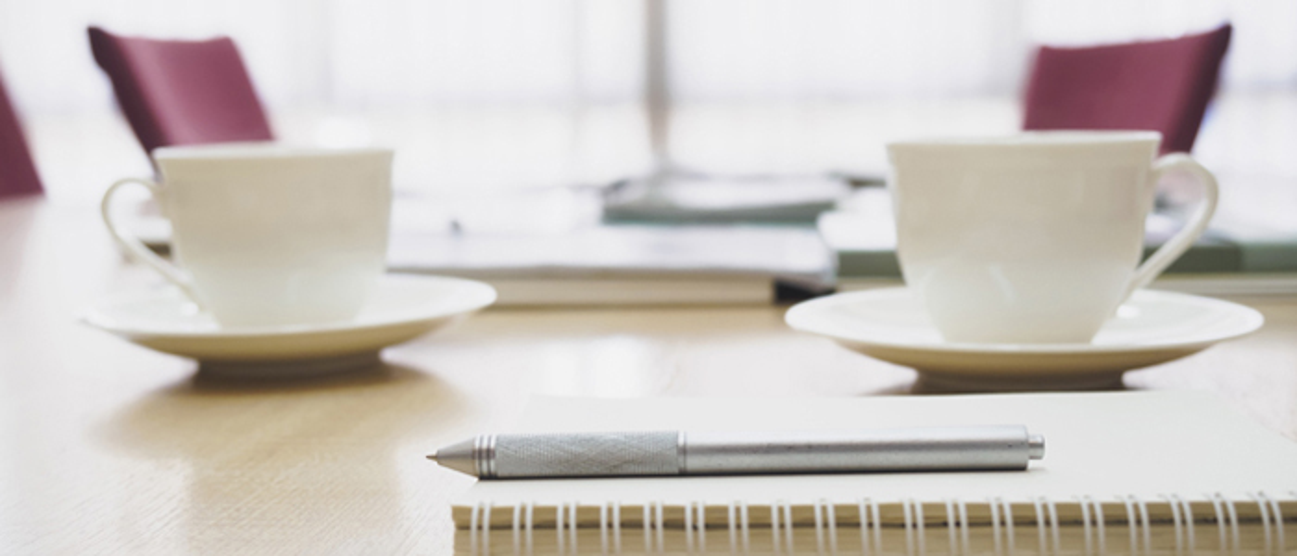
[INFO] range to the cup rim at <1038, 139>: 55.0 cm
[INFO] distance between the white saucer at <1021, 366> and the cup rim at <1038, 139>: 7.2 cm
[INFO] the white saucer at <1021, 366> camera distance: 53.0 cm
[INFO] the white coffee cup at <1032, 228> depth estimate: 54.5 cm
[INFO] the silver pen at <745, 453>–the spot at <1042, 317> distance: 17.3 cm
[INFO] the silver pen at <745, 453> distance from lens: 41.5 cm
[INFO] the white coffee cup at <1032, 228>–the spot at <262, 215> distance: 25.1 cm
